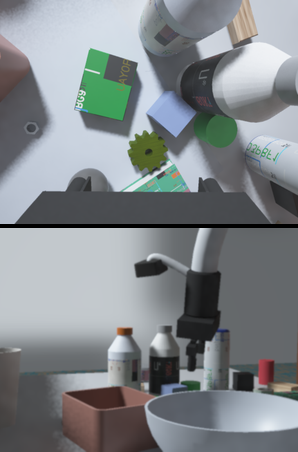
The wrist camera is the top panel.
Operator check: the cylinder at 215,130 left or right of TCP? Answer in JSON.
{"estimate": "right"}
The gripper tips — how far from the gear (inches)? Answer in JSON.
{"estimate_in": 3.0}
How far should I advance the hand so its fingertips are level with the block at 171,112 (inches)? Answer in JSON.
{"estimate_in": 2.5}
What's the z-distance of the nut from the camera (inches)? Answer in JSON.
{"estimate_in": 8.3}
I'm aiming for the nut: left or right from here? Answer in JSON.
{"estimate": "left"}
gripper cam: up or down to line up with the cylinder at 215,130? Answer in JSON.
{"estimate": "up"}
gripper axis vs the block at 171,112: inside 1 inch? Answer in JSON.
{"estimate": false}
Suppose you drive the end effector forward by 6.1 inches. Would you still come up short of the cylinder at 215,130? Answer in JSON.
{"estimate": false}
